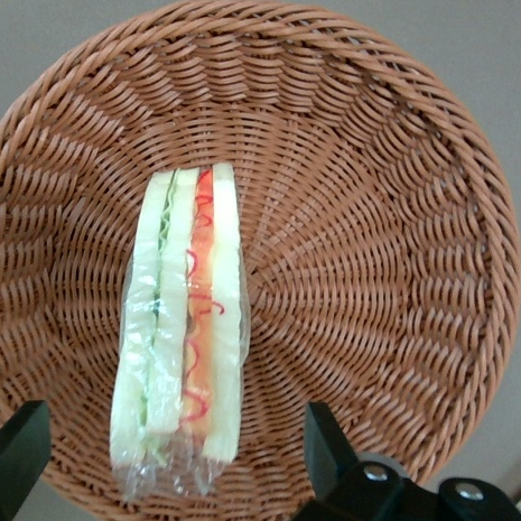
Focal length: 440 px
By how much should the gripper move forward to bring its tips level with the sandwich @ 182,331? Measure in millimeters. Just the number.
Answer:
19
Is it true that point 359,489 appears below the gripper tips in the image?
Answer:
Yes.
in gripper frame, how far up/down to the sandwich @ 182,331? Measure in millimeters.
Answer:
24 up
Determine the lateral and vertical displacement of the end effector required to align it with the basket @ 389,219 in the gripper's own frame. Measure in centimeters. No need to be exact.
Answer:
12 right, 7 up
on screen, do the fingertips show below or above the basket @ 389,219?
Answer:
Below.
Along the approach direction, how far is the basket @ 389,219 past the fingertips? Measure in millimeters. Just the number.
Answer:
106
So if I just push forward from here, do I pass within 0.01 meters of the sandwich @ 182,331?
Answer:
No.
